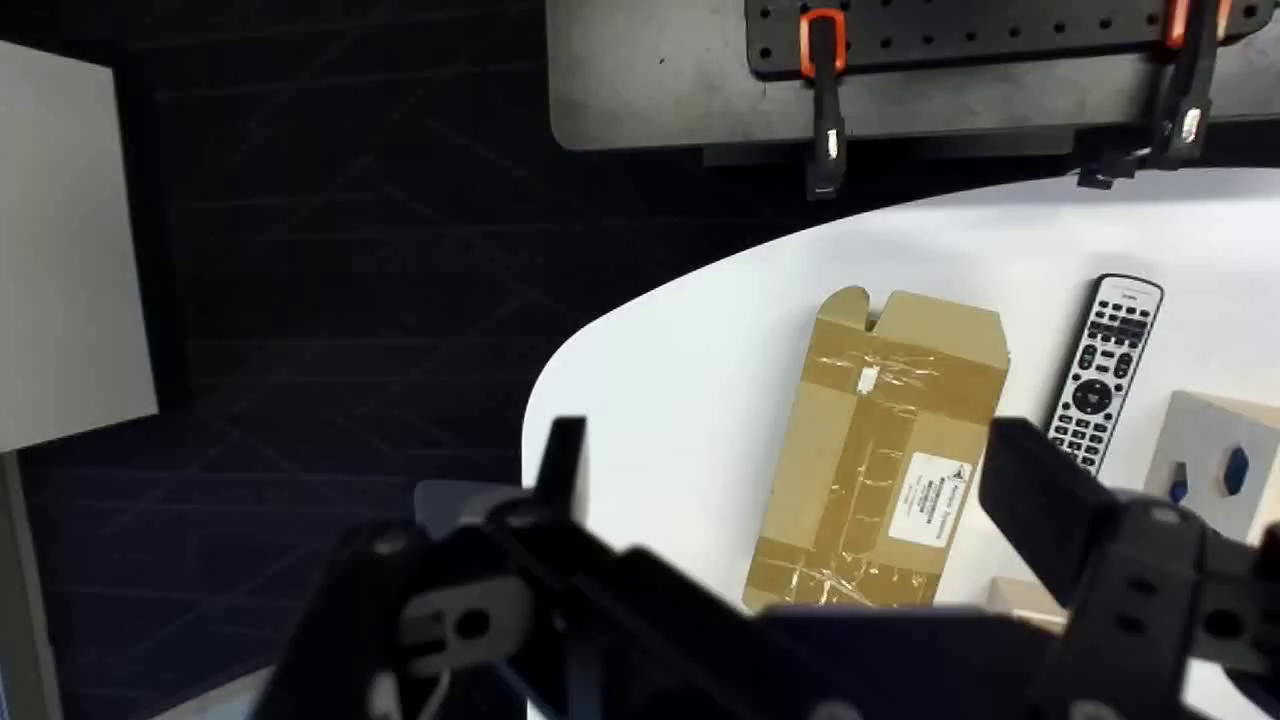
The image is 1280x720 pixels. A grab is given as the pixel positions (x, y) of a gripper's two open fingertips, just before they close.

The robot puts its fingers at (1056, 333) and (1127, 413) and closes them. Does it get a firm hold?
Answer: No

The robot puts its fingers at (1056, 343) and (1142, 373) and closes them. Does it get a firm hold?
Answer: Yes

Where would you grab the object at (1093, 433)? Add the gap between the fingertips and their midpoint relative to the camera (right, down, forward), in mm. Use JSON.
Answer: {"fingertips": [[1053, 354], [1139, 375]], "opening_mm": 66, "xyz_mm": [358, 1, 583]}

